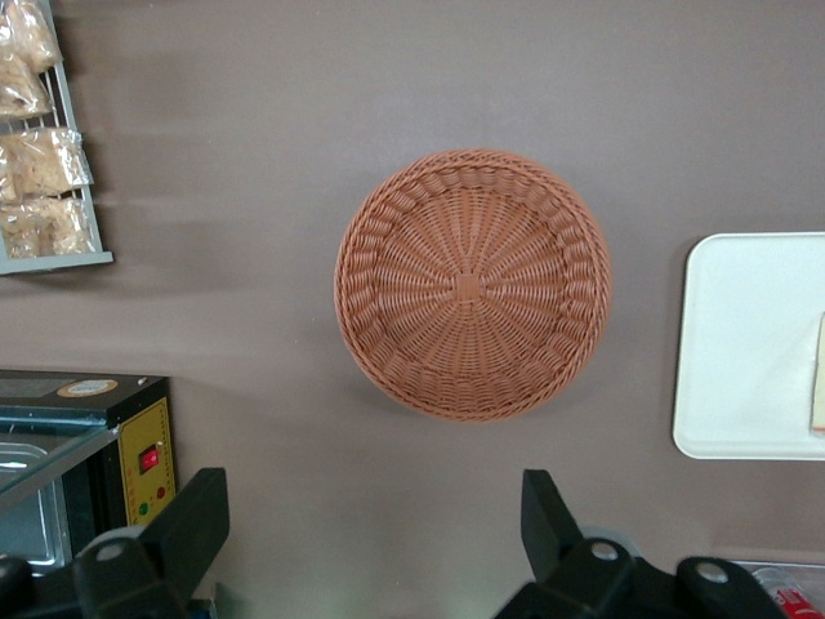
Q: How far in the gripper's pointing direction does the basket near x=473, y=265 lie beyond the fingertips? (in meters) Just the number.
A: 0.421
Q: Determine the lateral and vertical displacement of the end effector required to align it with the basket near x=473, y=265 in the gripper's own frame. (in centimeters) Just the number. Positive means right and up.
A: (8.0, 4.2)
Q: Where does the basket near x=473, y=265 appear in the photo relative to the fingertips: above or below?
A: above
